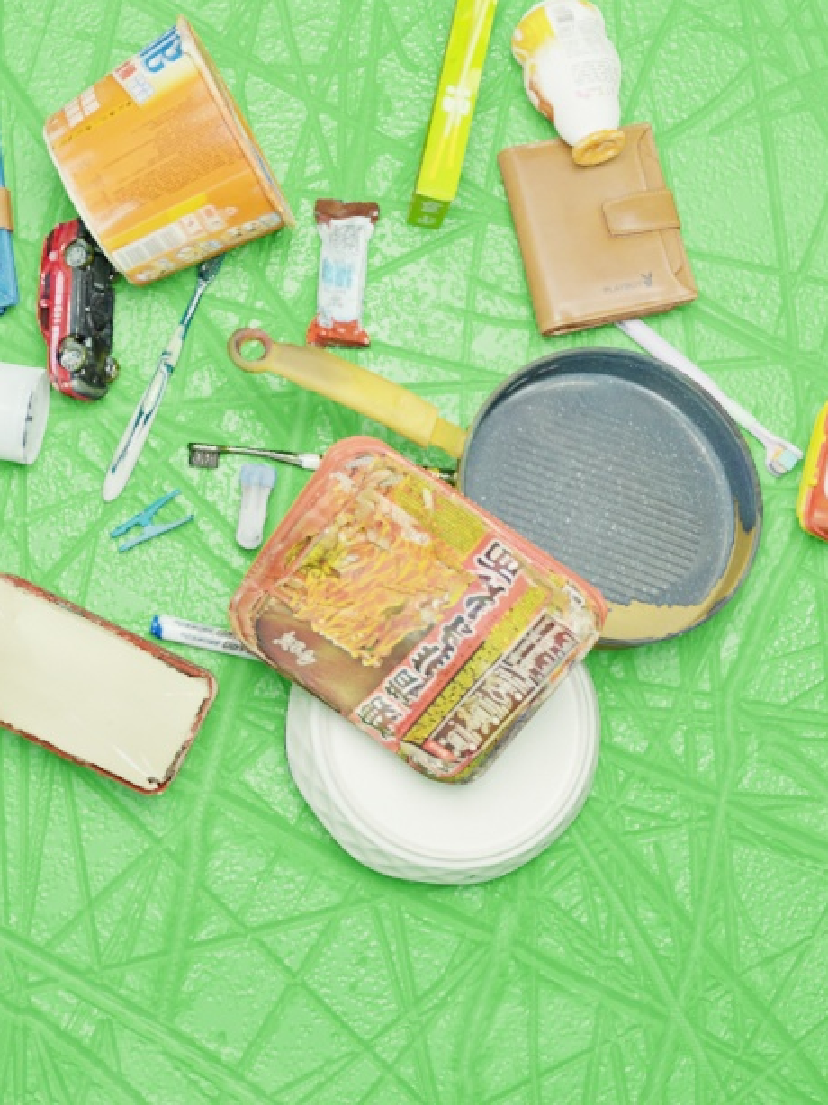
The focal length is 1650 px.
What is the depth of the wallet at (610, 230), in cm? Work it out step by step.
Edges: (551, 140), (596, 326)
Real size ≈ 12.7 cm
Apparent size = √((596 − 551)² + (326 − 140)²) = 191 px
Distance = focal length × real size ÷ apparent size = 1650 × 12.7 ÷ 191 = 109.7 cm
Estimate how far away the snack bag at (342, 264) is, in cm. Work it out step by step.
Edges: (347, 201), (338, 346)
Real size ≈ 9.6 cm
Apparent size = √((347 − 338)² + (346 − 201)²) = 145 px
Distance = focal length × real size ÷ apparent size = 1650 × 9.6 ÷ 145 = 109.2 cm
